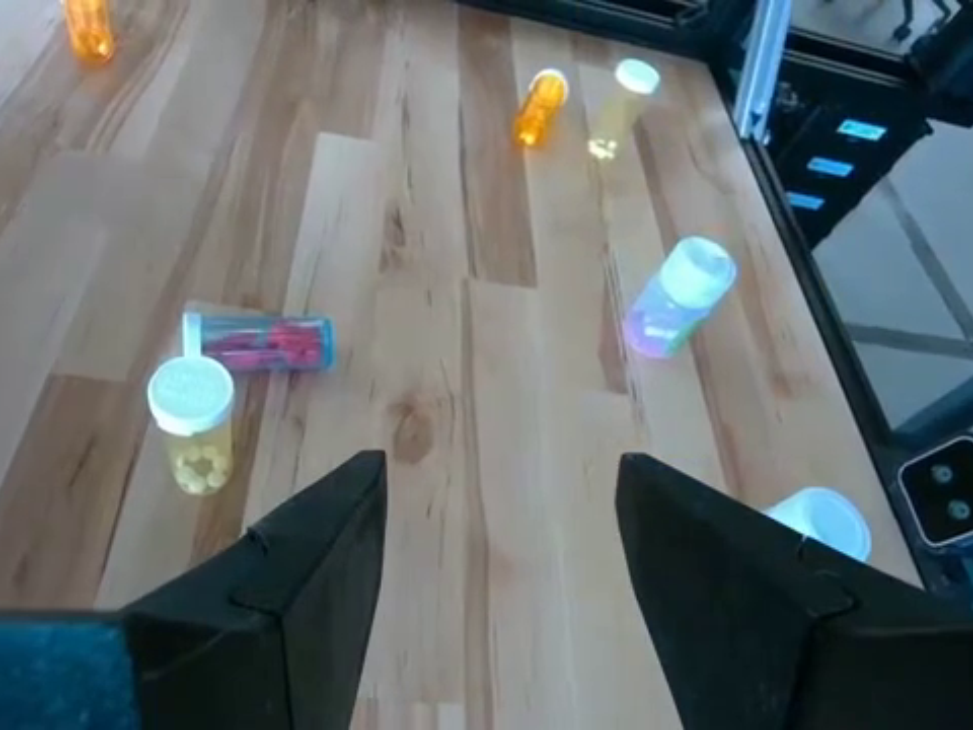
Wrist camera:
> Going by the photo, to move the pale blue bottle located at (690,282) to where the white cap located at (191,384) is, would you go right or left?
[A] right [B] left
[B]
> Direction to move the yellow medicine bottle located at (546,98) so it's aligned with the gripper (right/left, image frame)?
[A] right [B] left
[B]
> Quick one: is the pale blue bottle located at (690,282) closer to the lens than the white cap located at (191,384), or farther?
[A] closer [B] farther
[B]
> The white cap located at (191,384) is where the yellow medicine bottle located at (546,98) needs to go. Does it have to move closer to the camera or farther from the camera?
[A] farther [B] closer
[B]
